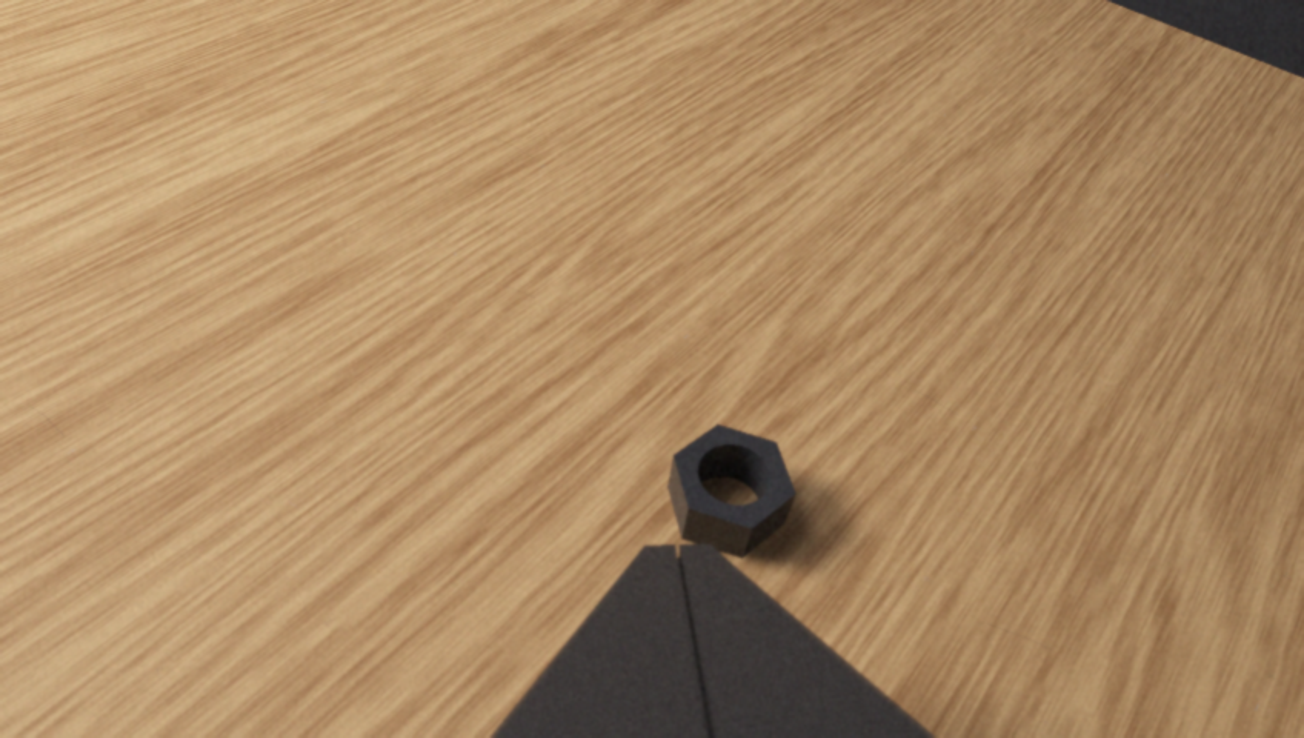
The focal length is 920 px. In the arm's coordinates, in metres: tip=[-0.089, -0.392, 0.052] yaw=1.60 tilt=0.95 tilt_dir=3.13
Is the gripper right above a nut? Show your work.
Nut: at (741, 466)
Spot straight below the gripper: (655, 664)
Gap right in the picture ~ 0.022 m
Gap up in the picture ~ 0.047 m
Picture right, in the arm's axes = (cos(yaw), sin(yaw)) = (cos(1.60), sin(1.60)) = (-0.029, 1.000)
Picture up, in the arm's axes = (-sin(yaw), cos(yaw)) = (-1.000, -0.029)
Move = gap right * picture right + gap up * picture up = 0.022 * (-0.029, 1.000) + 0.047 * (-1.000, -0.029) = (-0.048, 0.021) m
Target = tip + move = (-0.089, -0.392) + (-0.048, 0.021) = (-0.137, -0.371) m
Distance to move = sqrt((-0.048)**2 + 0.021**2) = 0.052 m
Lined up (within 0.02 m)? 0.052 >= 0.02, so no
